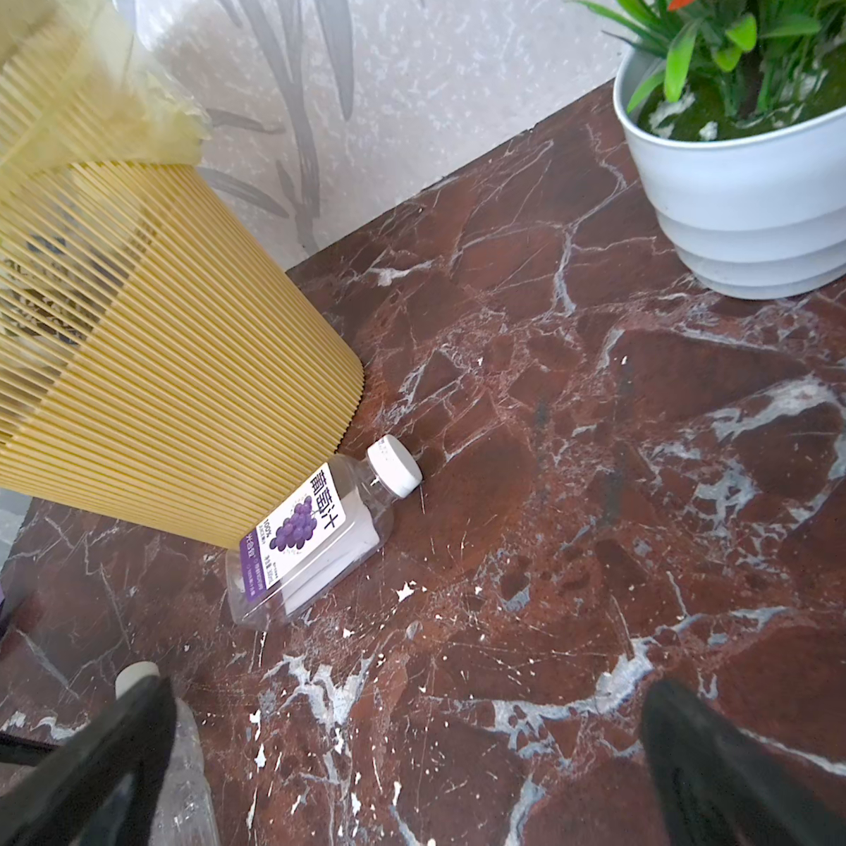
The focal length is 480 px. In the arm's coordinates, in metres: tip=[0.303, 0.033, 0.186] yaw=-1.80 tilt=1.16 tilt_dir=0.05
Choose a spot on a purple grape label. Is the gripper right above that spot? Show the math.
Purple grape label: at (320, 531)
Where the gripper would land: (606, 741)
Offset right in the image ~ -0.147 m
Offset up in the image ~ 0.116 m
Image right, in the arm's axes = (cos(yaw), sin(yaw)) = (cos(-1.80), sin(-1.80)) = (-0.227, -0.974)
Image up, in the arm's axes = (-sin(yaw), cos(yaw)) = (0.974, -0.227)
Move = offset right * image right + offset up * image up = -0.147 * (-0.227, -0.974) + 0.116 * (0.974, -0.227) = (0.146, 0.117) m
New position = tip + move = (0.303, 0.033) + (0.146, 0.117) = (0.449, 0.150) m
Distance to move = sqrt(0.146**2 + 0.117**2) = 0.187 m
Lined up (within 0.02 m)? 0.187 >= 0.02, so no
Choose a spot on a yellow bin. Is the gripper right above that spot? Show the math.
Yellow bin: at (34, 330)
Where the gripper would land: (606, 741)
Offset right in the image ~ -0.182 m
Offset up in the image ~ 0.160 m
Image right, in the arm's axes = (cos(yaw), sin(yaw)) = (cos(-1.80), sin(-1.80)) = (-0.227, -0.974)
Image up, in the arm's axes = (-sin(yaw), cos(yaw)) = (0.974, -0.227)
Move = offset right * image right + offset up * image up = -0.182 * (-0.227, -0.974) + 0.160 * (0.974, -0.227) = (0.197, 0.141) m
New position = tip + move = (0.303, 0.033) + (0.197, 0.141) = (0.500, 0.174) m
Distance to move = sqrt(0.197**2 + 0.141**2) = 0.242 m
Lined up (within 0.02 m)? 0.242 >= 0.02, so no
